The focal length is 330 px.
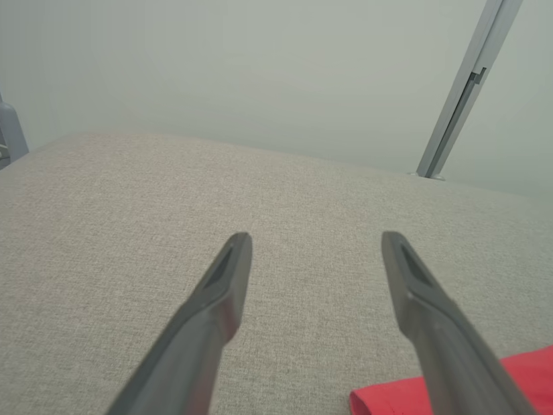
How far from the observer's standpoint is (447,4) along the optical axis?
0.563 metres

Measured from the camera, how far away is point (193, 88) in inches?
28.34

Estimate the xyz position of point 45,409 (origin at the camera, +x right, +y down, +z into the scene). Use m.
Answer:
(-0.128, 0.113, 0.199)

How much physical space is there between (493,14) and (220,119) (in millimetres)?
593

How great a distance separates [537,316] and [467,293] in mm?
67

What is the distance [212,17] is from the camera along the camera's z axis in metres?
0.634

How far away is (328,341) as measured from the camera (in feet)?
0.782

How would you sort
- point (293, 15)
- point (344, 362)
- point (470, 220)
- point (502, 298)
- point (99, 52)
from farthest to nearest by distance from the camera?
point (99, 52) > point (293, 15) > point (470, 220) > point (502, 298) > point (344, 362)

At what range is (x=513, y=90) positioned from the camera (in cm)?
64.7

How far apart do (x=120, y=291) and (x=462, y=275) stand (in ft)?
0.969

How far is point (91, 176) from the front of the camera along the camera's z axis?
15.22 inches

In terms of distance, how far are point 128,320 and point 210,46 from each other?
1.908 feet

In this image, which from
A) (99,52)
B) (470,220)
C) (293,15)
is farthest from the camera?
(99,52)

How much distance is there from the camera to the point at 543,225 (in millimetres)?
405

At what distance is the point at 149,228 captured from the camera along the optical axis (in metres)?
0.319

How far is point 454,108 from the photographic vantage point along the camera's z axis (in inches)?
27.01

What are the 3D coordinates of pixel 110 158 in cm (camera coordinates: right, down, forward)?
(-19.9, -5.9, 42.7)

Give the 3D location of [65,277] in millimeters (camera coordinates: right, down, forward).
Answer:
(-157, 53, 269)

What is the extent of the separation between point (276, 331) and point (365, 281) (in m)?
0.091

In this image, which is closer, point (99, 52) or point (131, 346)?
point (131, 346)

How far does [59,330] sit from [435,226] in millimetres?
352

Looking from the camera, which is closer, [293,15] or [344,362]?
[344,362]

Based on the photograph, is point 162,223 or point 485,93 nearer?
point 162,223
